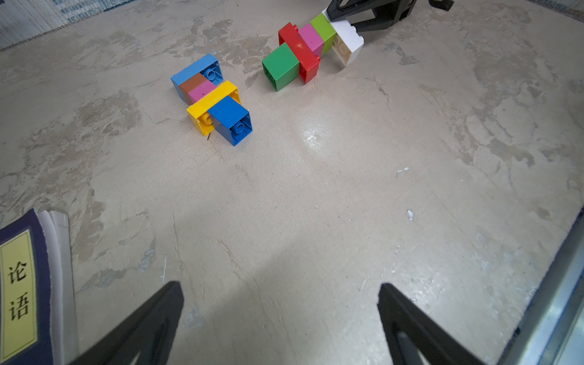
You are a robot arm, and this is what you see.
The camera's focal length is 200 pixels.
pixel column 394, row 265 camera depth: 7.3 inches.
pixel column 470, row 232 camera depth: 7.8 inches.
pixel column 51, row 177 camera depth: 9.2 inches.
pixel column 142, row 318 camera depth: 2.8 inches.
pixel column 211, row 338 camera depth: 6.5 inches.
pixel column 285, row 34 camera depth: 10.7 inches.
